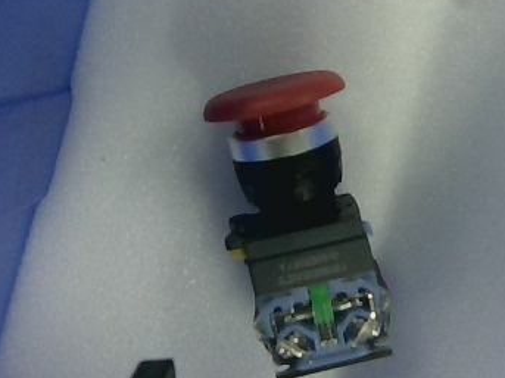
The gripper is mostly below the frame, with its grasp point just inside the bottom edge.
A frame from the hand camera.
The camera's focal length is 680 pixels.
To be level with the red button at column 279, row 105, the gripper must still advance 1.9 centimetres.
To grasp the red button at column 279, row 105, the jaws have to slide left.
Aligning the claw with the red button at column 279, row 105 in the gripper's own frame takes 2.5 centimetres to the left and 6.1 centimetres up.
